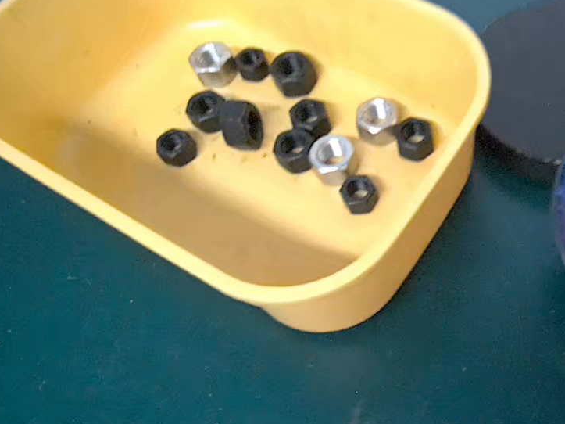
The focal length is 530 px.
distance from camera to the surface at column 153, row 246	24.6 centimetres
camera-to-surface at column 363, row 284 distance	22.4 centimetres
the surface at column 270, row 208 or the surface at column 270, row 8 in front	The surface at column 270, row 208
the surface at column 356, row 47 z distance from camera	33.0 centimetres
